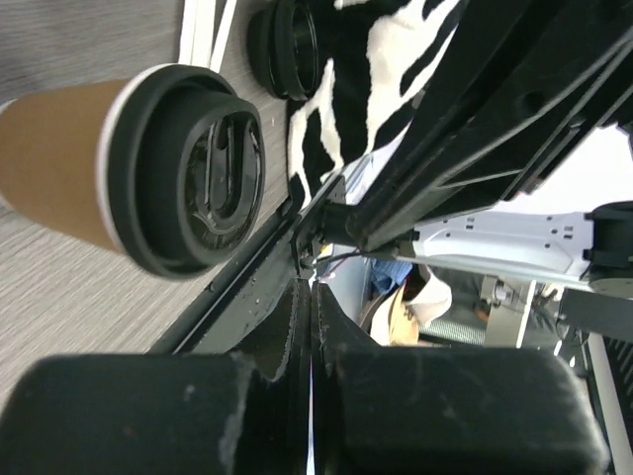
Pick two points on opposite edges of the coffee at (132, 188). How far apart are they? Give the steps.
True span ≈ 6.3 cm
Edges: (132, 79), (132, 257)
Span in pixels = 257 − 79 = 178 px
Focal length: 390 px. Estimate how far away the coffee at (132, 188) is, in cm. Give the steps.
Depth = focal length × true span ÷ span in pixels = 390 × 6.3 ÷ 178 = 13.8 cm
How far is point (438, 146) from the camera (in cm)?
15.2
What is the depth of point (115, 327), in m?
0.257
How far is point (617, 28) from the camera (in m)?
0.119
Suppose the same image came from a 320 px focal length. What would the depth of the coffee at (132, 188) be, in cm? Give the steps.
Depth = focal length × true span ÷ span in pixels = 320 × 6.3 ÷ 178 = 11.3 cm
